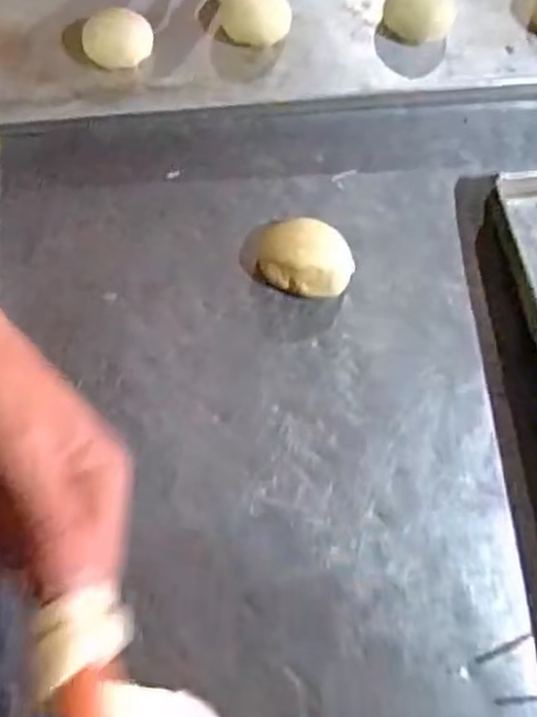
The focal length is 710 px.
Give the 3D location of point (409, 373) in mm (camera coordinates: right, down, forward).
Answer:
(101, 6, 563)

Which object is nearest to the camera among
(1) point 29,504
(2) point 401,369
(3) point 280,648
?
(1) point 29,504

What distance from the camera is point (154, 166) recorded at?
0.56m

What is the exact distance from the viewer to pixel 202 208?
56.8 centimetres

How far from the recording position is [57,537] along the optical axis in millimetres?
269

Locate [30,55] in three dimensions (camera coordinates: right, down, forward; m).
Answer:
(-0.211, -0.268, 0.575)

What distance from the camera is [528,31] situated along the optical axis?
2.097ft

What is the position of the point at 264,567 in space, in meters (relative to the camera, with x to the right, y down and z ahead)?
(-0.007, 0.132, 0.518)

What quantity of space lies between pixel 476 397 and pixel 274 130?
0.26 m

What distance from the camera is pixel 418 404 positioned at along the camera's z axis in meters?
0.56

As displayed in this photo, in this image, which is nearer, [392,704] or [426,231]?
[392,704]

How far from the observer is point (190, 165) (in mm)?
568

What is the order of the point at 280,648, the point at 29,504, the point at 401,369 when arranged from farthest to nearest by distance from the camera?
the point at 401,369 → the point at 280,648 → the point at 29,504

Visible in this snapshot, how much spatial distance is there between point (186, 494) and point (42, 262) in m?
0.21

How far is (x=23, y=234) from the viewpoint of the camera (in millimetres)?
549

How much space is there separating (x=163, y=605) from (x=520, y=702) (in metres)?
0.23

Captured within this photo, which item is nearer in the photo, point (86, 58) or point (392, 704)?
point (392, 704)

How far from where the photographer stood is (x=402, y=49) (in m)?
0.62

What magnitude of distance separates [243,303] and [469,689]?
0.920 ft

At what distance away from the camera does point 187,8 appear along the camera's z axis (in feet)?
2.01

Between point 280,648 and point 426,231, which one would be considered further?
point 426,231

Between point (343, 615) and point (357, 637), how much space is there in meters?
0.01

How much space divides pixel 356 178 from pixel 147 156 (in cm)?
17.4
